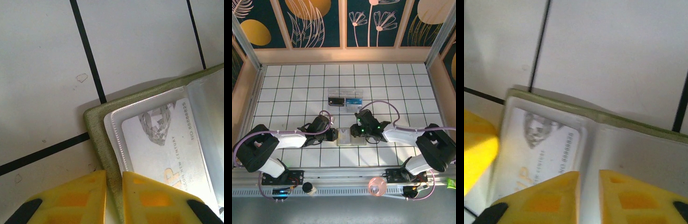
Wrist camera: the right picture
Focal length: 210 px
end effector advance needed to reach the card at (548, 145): 36 mm
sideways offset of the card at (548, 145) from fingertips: 24 mm to the left
